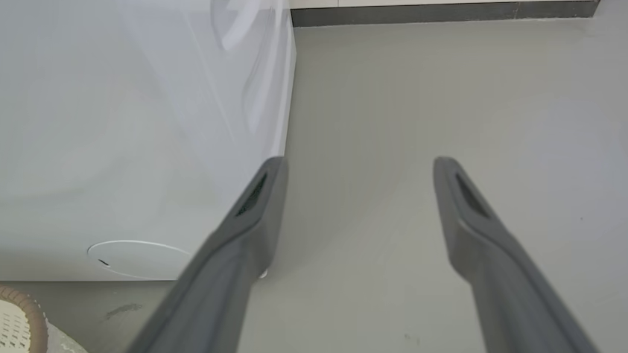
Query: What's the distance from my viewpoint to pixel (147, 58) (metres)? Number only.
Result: 0.204
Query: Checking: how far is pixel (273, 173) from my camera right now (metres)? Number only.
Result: 0.107
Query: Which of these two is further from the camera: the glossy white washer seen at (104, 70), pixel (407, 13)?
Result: pixel (407, 13)
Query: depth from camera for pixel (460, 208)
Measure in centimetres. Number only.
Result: 8.9
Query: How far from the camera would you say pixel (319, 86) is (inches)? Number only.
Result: 27.6
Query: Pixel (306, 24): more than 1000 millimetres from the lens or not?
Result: No
